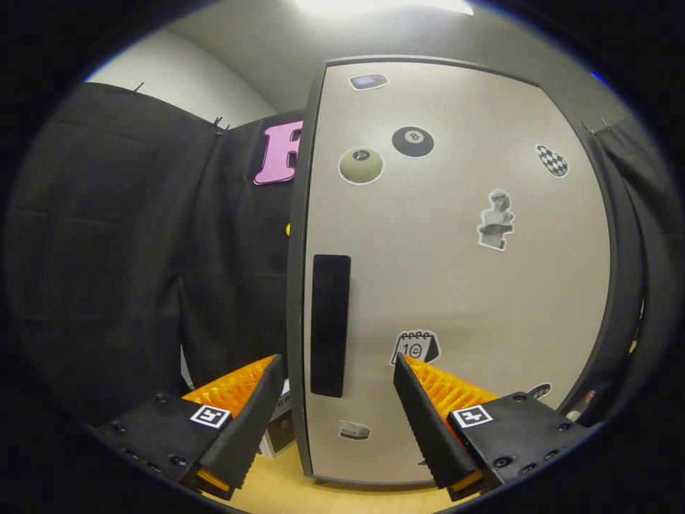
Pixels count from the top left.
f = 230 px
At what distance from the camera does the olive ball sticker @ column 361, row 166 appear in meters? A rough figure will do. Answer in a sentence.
As far as I can tell, the olive ball sticker @ column 361, row 166 is 0.21 meters from the camera.
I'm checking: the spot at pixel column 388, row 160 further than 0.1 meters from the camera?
yes
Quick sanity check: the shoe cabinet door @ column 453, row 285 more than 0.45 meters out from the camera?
no
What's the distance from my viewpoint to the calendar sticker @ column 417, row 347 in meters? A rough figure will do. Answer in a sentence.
Relative to the camera, the calendar sticker @ column 417, row 347 sits at a depth of 0.19 meters.
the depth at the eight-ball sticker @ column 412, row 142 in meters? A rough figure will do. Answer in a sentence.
Looking through the camera, the eight-ball sticker @ column 412, row 142 is about 0.20 meters away.
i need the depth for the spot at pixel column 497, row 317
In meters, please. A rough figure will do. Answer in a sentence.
The spot at pixel column 497, row 317 sits 0.17 meters from the camera.
